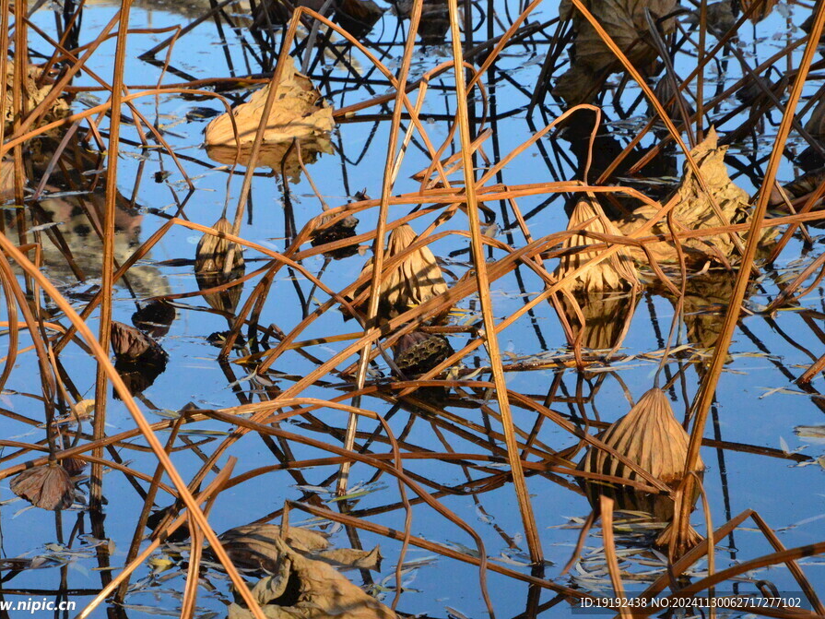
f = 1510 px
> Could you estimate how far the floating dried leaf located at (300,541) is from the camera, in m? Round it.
1.4
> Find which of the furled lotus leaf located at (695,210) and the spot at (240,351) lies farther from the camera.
furled lotus leaf located at (695,210)
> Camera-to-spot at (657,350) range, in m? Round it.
1.8
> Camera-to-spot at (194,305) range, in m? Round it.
2.1
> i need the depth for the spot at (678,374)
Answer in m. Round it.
1.7
